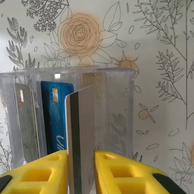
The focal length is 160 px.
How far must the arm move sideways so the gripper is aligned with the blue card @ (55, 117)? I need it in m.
The arm's lateral step to align the jaws with the blue card @ (55, 117) is 0.020 m left.
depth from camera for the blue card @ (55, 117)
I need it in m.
Looking through the camera, the blue card @ (55, 117) is about 0.127 m away.
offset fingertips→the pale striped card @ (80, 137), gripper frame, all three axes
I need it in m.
Getting the fingertips onto the pale striped card @ (80, 137) requires moving 0.001 m left, 0.016 m up and 0.002 m back.
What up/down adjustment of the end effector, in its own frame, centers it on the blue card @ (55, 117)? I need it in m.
On the wrist cam picture, the blue card @ (55, 117) is away from where the fingers aim, vertically, by 0.003 m up.
